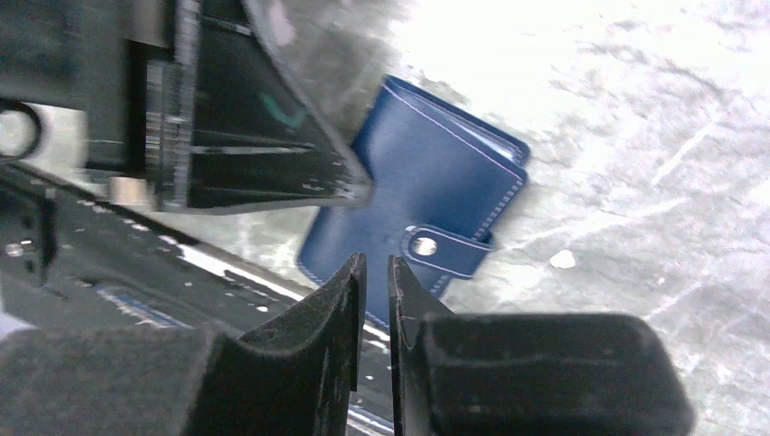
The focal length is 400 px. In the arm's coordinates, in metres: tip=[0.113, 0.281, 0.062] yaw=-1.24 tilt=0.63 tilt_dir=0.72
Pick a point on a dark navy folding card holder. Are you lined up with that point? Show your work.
Dark navy folding card holder: pixel (442, 161)
Spot straight below the gripper: (404, 230)
Error right in the picture ≈ 0.017 m
Error up in the picture ≈ 0.034 m
Picture right, in the arm's axes = (cos(yaw), sin(yaw)) = (cos(-1.24), sin(-1.24)) = (0.325, -0.946)
Picture up, in the arm's axes = (-sin(yaw), cos(yaw)) = (0.946, 0.325)
Move = error right · picture right + error up · picture up = 0.017 · (0.325, -0.946) + 0.034 · (0.946, 0.325) = (0.038, -0.005) m
Goal = tip + move = (0.113, 0.281) + (0.038, -0.005) = (0.151, 0.276) m
Length of the move = √(0.038² + (-0.005)²) = 0.038 m
Lined up (within 0.02 m)? 0.038 ≥ 0.02, so no
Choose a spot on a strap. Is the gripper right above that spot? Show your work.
Strap: pixel (439, 250)
Spot straight below the gripper: (404, 230)
Error right in the picture ≈ 0.017 m
Error up in the picture ≈ -0.008 m
Picture right, in the arm's axes = (cos(yaw), sin(yaw)) = (cos(-1.24), sin(-1.24)) = (0.325, -0.946)
Picture up, in the arm's axes = (-sin(yaw), cos(yaw)) = (0.946, 0.325)
Move = error right · picture right + error up · picture up = 0.017 · (0.325, -0.946) + (-0.008) · (0.946, 0.325) = (-0.002, -0.019) m
Goal = tip + move = (0.113, 0.281) + (-0.002, -0.019) = (0.111, 0.262) m
Length of the move = √((-0.002)² + (-0.019)²) = 0.019 m
Lined up (within 0.02 m)? 0.019 < 0.02, so yes
